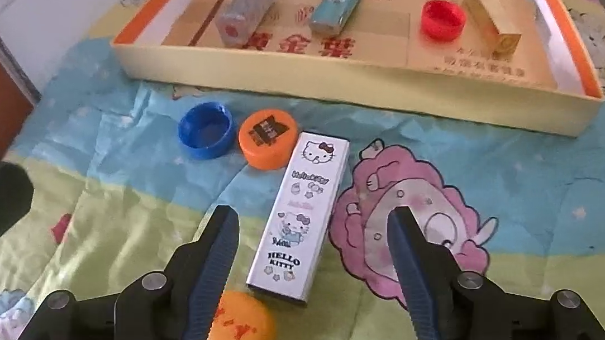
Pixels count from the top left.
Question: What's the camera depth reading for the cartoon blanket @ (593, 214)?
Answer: Its depth is about 0.13 metres.

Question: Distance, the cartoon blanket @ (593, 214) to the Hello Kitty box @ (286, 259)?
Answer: Around 0.16 metres.

